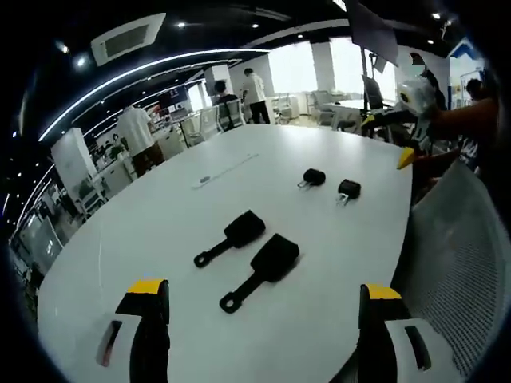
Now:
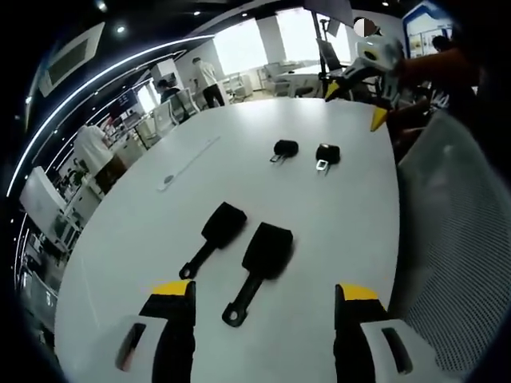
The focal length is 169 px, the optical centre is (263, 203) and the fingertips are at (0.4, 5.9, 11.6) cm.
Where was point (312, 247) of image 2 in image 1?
[315, 263]
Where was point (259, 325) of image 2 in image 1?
[250, 317]
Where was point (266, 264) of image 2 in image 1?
[270, 268]
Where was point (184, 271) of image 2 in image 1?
[199, 258]
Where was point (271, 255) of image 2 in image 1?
[276, 261]
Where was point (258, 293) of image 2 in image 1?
[257, 290]
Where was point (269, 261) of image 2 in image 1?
[274, 266]
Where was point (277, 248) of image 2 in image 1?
[283, 257]
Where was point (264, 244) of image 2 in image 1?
[273, 251]
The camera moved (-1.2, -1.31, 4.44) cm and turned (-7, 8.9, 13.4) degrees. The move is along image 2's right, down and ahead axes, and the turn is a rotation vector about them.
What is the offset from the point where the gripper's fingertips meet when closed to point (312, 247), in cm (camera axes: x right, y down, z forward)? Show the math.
Match in image 1: (315, 263)
Lens distortion: too large to triangulate
Depth by eye: about 23.2 cm
Right of the camera: about 7.1 cm
Down from the camera: about 6.4 cm
From the fingertips = (right, down, depth) - fingertips = (7.1, 6.4, 23.2) - (0.4, 5.9, 11.6) = (6.7, 0.5, 11.6) cm
Is that point where the fingertips would close? no
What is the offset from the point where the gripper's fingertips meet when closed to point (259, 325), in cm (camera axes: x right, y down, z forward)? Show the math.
Match in image 1: (250, 317)
Lens distortion: too large to triangulate
Depth by eye: about 17.5 cm
Right of the camera: about -0.5 cm
Down from the camera: about 15.6 cm
From the fingertips = (right, down, depth) - fingertips = (-0.5, 15.6, 17.5) - (0.4, 5.9, 11.6) = (-0.9, 9.7, 5.9) cm
Is that point where the fingertips would close? no
